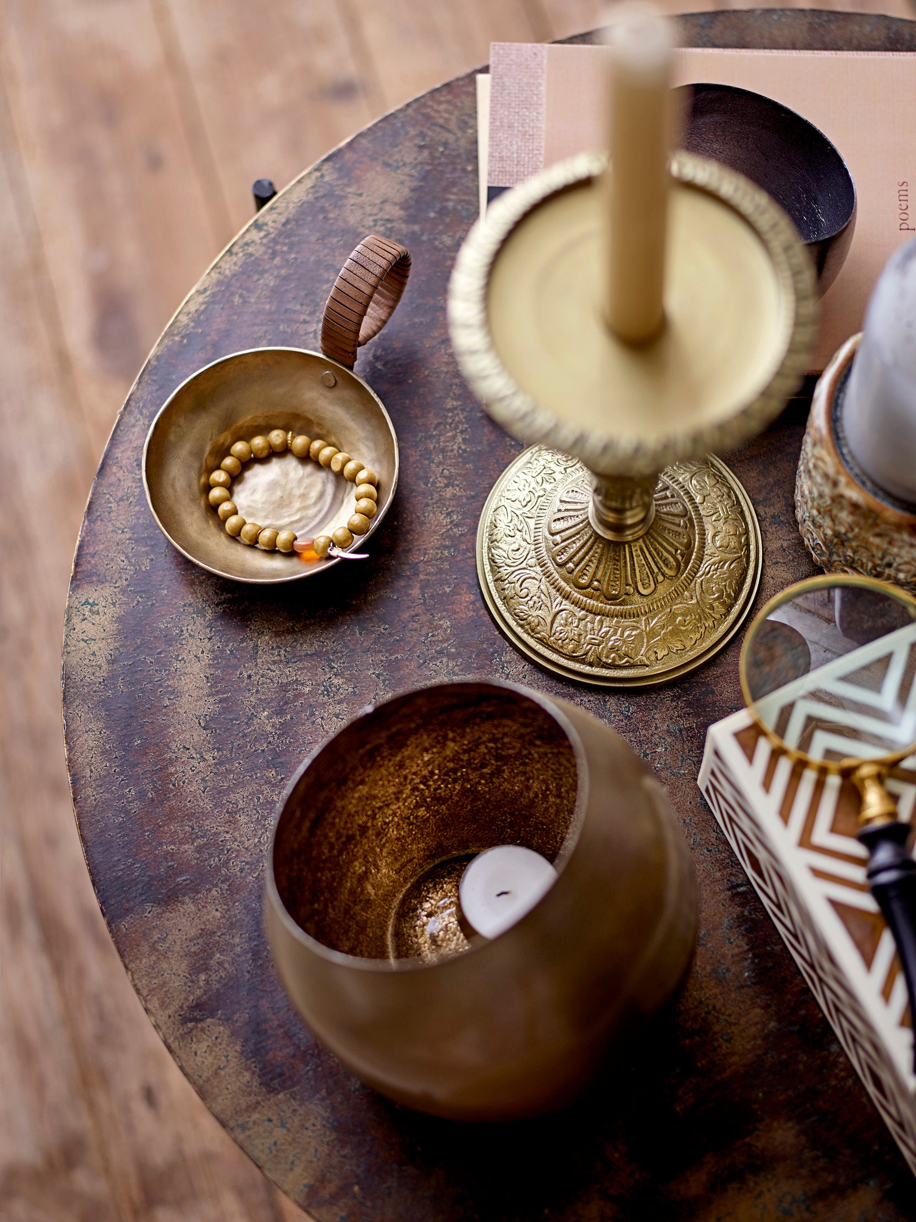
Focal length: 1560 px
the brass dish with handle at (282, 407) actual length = 18 centimeters
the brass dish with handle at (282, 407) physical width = 11 centimeters
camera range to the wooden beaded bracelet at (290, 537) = 74 centimeters
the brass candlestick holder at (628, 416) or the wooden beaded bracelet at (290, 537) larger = the brass candlestick holder
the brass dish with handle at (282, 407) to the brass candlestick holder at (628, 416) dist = 27 centimeters
